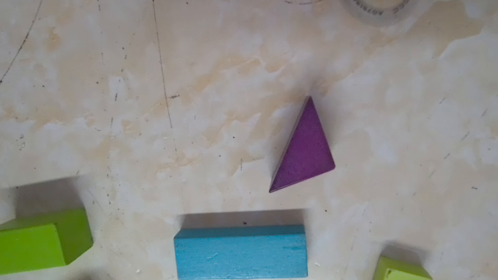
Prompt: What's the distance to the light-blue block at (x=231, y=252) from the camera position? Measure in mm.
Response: Estimated at 207 millimetres.

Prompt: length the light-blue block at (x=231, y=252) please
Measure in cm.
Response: About 8.9 centimetres.

